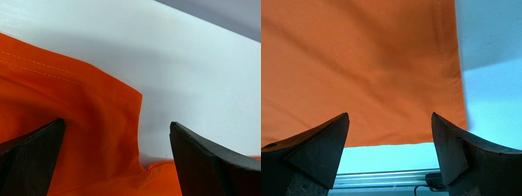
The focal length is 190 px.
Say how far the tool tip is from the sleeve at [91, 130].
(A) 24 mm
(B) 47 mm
(A)
